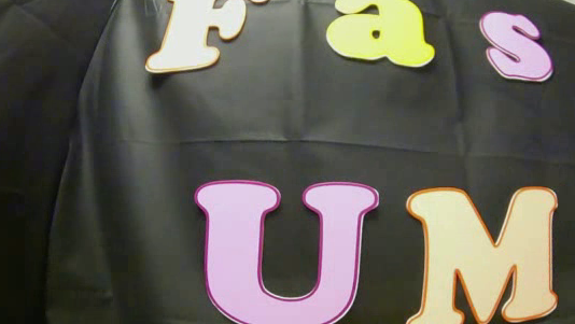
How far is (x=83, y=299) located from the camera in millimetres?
536

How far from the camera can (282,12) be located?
0.691 meters

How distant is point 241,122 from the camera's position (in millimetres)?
609

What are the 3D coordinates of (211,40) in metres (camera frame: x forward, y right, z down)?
(0.680, -0.158, -0.302)

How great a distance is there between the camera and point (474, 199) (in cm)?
54.0

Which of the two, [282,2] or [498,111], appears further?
[282,2]

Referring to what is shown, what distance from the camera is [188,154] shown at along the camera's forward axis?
598 millimetres

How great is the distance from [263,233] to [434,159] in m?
0.333

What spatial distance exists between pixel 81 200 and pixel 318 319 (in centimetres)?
52.4

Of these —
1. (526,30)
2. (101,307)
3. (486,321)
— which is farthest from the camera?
(526,30)

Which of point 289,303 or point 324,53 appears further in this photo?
point 324,53

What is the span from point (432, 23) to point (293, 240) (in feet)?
2.003

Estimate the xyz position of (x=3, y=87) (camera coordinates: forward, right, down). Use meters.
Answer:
(0.445, -0.506, -0.174)

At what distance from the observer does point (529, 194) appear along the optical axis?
20.75 inches

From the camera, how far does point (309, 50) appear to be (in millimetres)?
652

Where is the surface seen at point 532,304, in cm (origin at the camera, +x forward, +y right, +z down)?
(45.8, 46.6, 27.8)

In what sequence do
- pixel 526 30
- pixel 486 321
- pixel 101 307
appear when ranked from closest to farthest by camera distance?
pixel 486 321, pixel 101 307, pixel 526 30

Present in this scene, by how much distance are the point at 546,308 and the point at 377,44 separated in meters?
0.683

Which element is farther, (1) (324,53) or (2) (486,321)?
(1) (324,53)

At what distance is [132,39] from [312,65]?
42.8cm

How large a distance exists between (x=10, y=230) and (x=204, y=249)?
0.377 m

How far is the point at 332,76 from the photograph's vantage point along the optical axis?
63.0cm

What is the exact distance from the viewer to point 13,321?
1.377 ft
